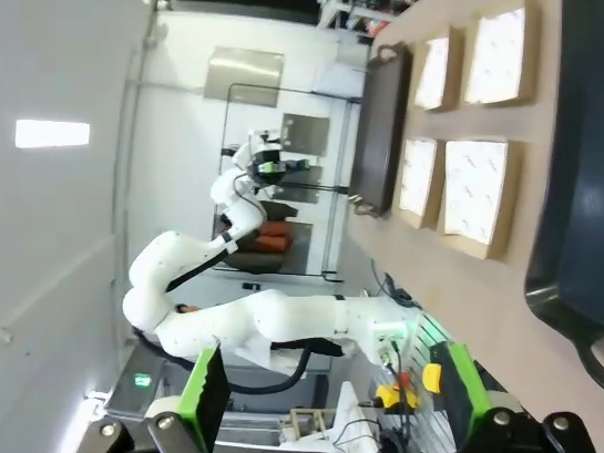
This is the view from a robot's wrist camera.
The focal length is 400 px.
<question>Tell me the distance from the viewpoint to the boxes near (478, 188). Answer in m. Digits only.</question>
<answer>0.49</answer>
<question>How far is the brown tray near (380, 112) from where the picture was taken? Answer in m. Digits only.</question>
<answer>0.93</answer>
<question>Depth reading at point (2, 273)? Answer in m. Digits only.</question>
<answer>1.94</answer>
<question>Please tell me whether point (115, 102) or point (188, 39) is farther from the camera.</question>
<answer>point (188, 39)</answer>
